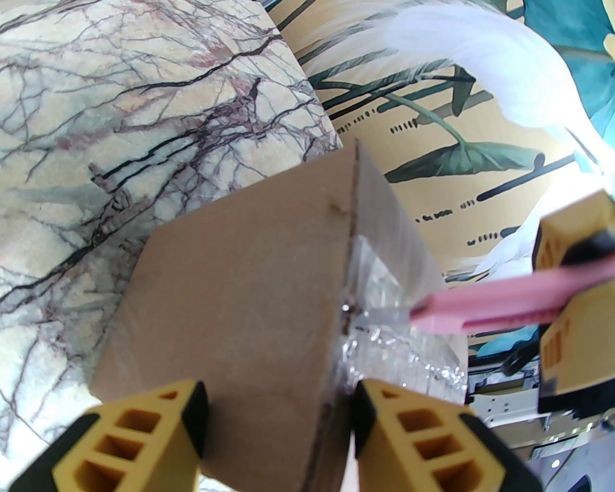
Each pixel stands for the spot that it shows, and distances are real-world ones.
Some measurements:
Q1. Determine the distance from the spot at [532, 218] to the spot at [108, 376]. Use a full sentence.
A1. distance from the spot at [532, 218] to the spot at [108, 376] is roughly 70.2 cm

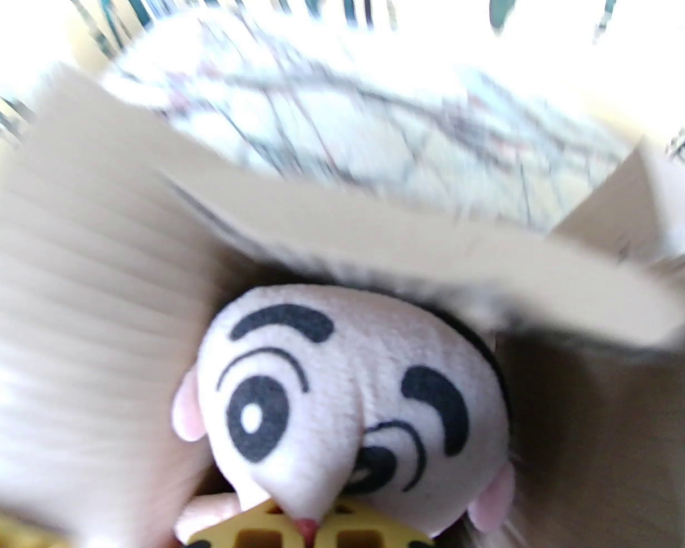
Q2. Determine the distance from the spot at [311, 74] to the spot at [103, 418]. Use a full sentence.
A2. distance from the spot at [311, 74] to the spot at [103, 418] is roughly 35.8 cm

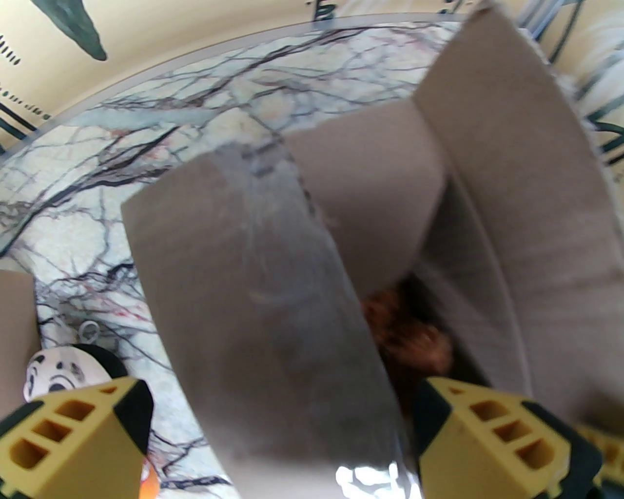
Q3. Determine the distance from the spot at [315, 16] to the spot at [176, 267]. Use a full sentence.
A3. distance from the spot at [315, 16] to the spot at [176, 267] is roughly 37.3 cm

